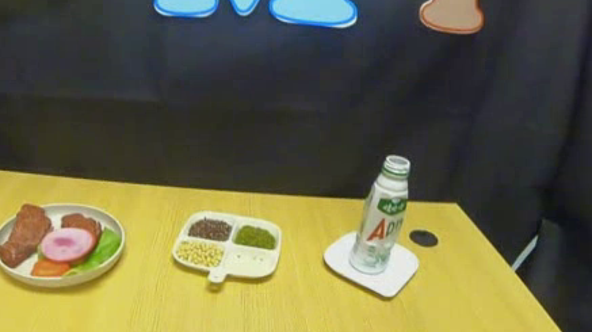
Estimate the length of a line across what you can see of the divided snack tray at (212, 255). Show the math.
Physical size ≈ 15.4 cm
Opposite edges: (174, 240), (279, 259)
Apparent size = √((279 - 174)² + (259 - 240)²) = 107 px
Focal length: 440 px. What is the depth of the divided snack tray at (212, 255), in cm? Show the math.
Distance from the camera = focal length · physical size / apparent size = 440 · 15.4 / 107 = 63.3 cm
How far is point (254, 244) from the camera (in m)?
0.655
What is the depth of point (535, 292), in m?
0.900
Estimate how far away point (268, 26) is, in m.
0.725
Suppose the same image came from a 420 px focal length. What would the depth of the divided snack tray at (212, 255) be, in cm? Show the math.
Distance from the camera = focal length · physical size / apparent size = 420 · 15.4 / 107 = 60.4 cm
